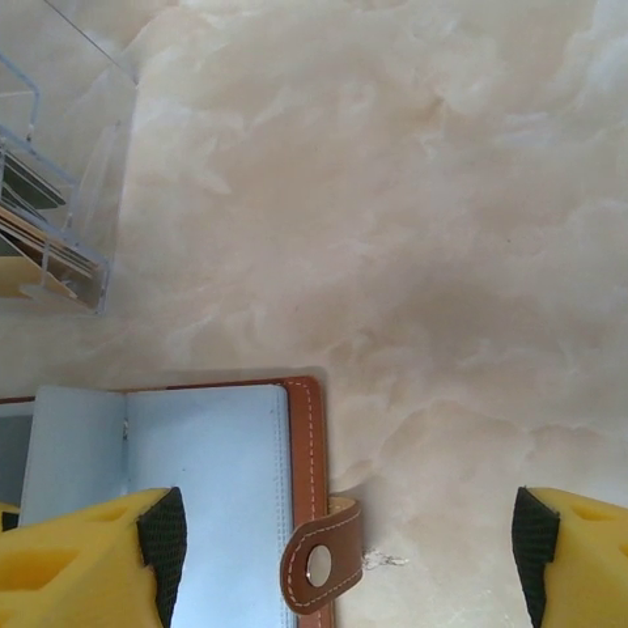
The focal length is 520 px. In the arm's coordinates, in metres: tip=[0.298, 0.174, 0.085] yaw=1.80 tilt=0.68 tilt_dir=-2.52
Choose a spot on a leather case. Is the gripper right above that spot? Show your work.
Leather case: at (327, 522)
Spot straight below the gripper: (418, 466)
Error right in the picture ≈ -0.020 m
Error up in the picture ≈ -0.012 m
Picture right, in the arm's axes = (cos(yaw), sin(yaw)) = (cos(1.80), sin(1.80)) = (-0.227, 0.974)
Picture up, in the arm's axes = (-sin(yaw), cos(yaw)) = (-0.974, -0.227)
Move = error right · picture right + error up · picture up = -0.020 · (-0.227, 0.974) + (-0.012) · (-0.974, -0.227) = (0.016, -0.017) m
Target = tip + move = (0.298, 0.174) + (0.016, -0.017) = (0.314, 0.157) m
Distance to move = √(0.016² + (-0.017)²) = 0.023 m
Lined up (within 0.02 m)? 0.023 ≥ 0.02, so no
